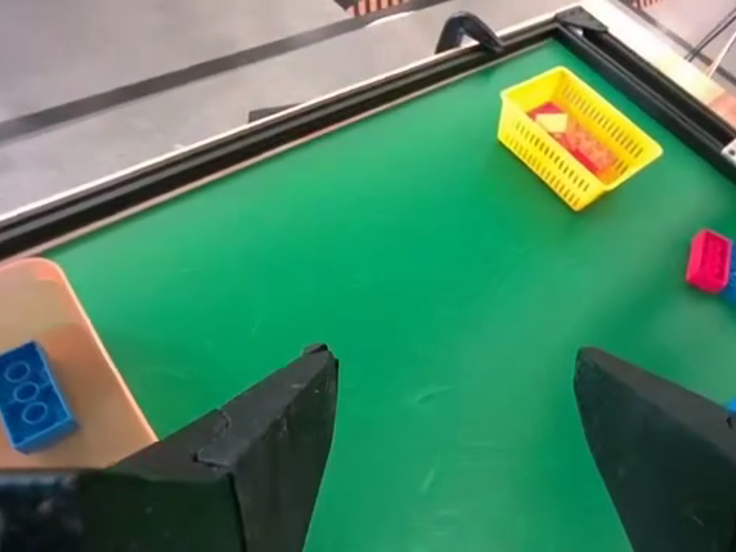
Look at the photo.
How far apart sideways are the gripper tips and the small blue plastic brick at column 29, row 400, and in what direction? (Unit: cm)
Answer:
26.4 cm to the left
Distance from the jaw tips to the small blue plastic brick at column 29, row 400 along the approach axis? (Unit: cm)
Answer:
18.0 cm
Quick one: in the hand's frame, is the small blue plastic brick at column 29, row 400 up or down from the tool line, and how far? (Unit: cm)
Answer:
13.0 cm down
